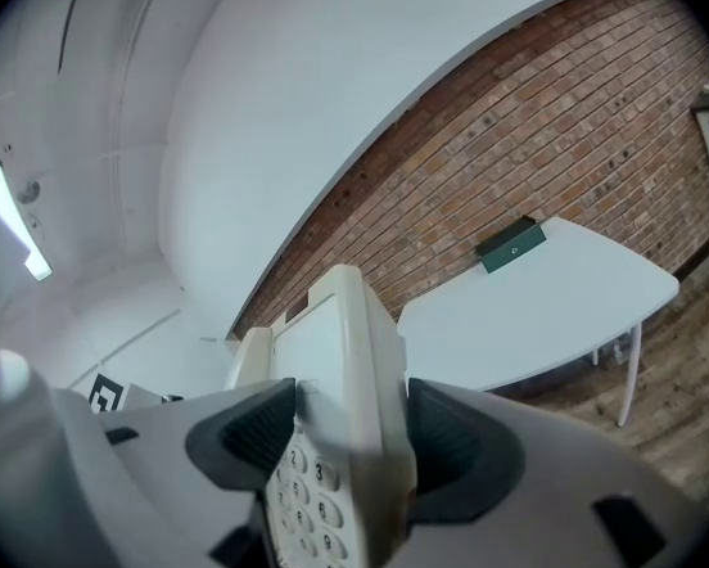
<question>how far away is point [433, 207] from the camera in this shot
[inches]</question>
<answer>30.6 inches</answer>
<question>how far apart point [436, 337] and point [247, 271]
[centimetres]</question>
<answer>128.7 centimetres</answer>
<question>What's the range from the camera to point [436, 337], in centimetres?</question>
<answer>62.2 centimetres</answer>
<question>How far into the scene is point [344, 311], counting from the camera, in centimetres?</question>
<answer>9.2 centimetres</answer>
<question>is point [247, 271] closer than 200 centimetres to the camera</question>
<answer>yes</answer>
